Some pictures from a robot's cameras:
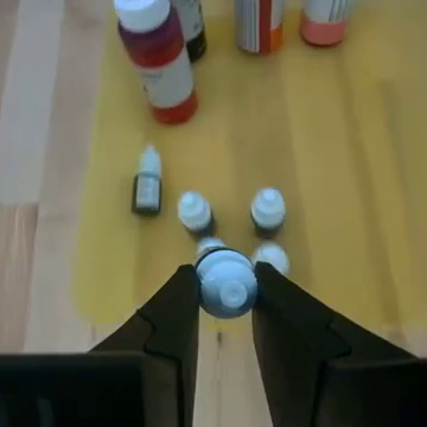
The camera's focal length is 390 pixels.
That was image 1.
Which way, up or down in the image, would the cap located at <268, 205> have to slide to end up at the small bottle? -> up
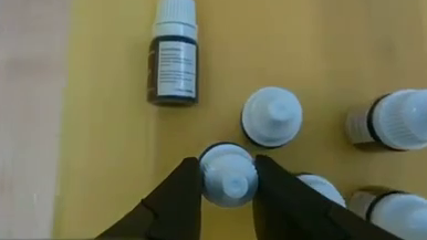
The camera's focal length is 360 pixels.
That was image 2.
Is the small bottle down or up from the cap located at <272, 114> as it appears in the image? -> up
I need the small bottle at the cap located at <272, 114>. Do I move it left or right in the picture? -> right
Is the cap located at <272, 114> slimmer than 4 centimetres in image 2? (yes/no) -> yes
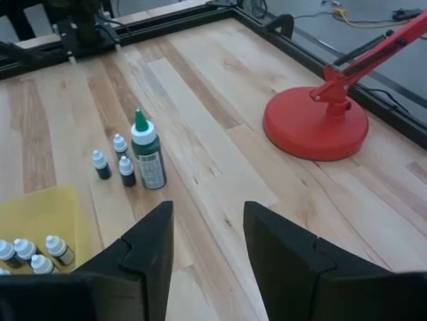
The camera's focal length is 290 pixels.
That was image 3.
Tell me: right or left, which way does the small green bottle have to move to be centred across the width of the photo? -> right
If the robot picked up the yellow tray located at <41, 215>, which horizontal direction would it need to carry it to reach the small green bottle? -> right
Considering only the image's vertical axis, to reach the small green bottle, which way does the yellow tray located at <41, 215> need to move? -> up
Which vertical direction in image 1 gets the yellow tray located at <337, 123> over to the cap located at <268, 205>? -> down
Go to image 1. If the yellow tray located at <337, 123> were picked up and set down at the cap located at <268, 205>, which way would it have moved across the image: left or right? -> left
